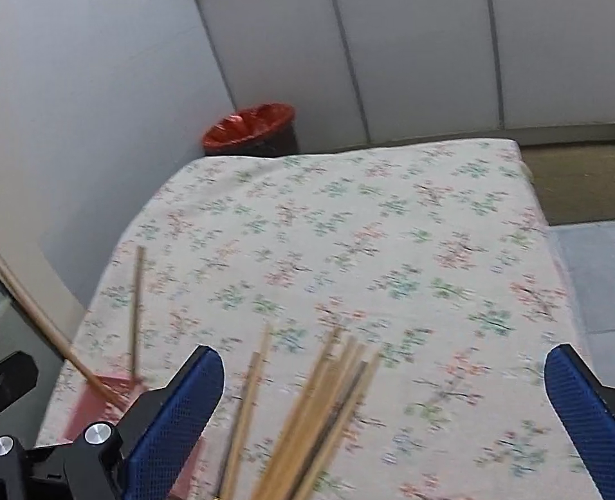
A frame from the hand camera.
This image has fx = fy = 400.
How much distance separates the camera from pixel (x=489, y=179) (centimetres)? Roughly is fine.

48 cm

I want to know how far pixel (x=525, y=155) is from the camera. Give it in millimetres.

1025 mm

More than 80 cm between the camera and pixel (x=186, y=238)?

no

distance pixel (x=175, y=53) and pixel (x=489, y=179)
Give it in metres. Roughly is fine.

0.87 m

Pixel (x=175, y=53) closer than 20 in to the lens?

no

